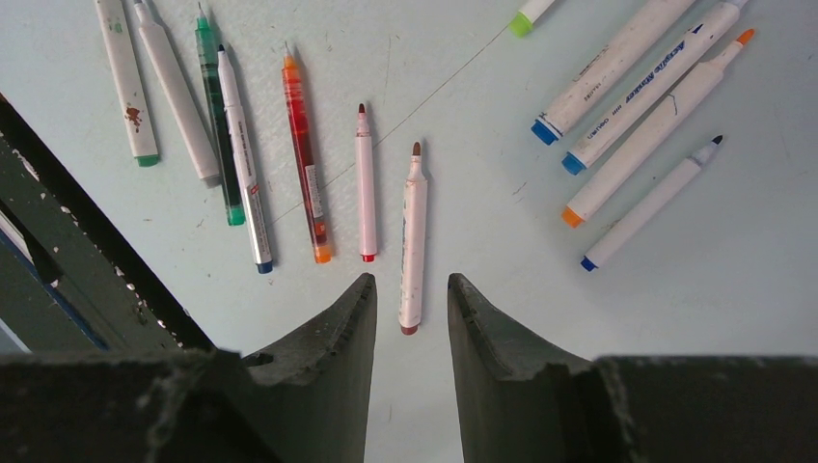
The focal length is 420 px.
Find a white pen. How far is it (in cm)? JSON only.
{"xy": [236, 124], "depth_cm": 23.2}
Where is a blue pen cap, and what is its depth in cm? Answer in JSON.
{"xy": [572, 164], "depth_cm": 20.5}
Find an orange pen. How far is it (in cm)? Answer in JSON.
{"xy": [290, 74], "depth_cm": 21.9}
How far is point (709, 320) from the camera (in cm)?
22.1
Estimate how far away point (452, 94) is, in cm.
21.3
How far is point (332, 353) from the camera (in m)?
0.081
